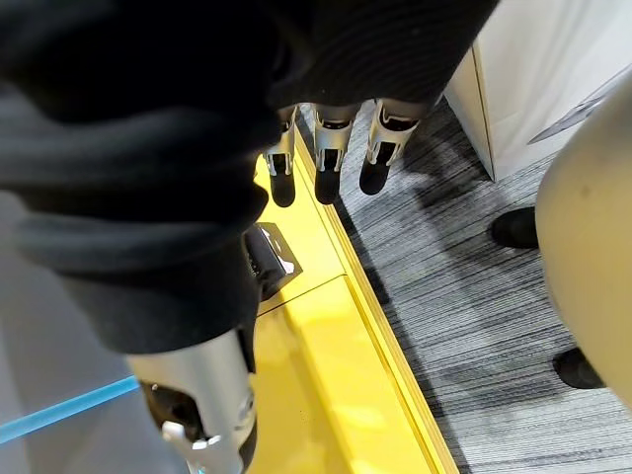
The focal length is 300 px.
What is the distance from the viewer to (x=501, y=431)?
558 mm

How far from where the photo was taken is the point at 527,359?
20.81 inches

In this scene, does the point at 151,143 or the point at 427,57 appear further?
the point at 427,57

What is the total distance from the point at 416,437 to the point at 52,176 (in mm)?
534

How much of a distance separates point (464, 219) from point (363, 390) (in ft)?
1.185

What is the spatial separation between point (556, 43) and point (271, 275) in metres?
0.429

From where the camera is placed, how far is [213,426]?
0.281ft

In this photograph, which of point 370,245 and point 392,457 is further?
point 370,245

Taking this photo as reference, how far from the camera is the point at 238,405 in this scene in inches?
3.45

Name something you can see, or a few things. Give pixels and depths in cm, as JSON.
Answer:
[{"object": "grey striped floor", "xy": [475, 296], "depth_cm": 56.8}]

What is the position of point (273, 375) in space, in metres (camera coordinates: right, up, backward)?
(-0.066, -0.244, -0.567)

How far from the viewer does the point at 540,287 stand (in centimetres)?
51.3

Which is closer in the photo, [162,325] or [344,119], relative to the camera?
[162,325]

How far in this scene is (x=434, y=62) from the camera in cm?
6.9

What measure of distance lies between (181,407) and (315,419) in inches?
20.32

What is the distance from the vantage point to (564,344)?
500mm

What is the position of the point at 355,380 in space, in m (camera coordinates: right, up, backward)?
(0.078, -0.214, -0.480)

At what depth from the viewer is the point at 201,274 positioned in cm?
6.4
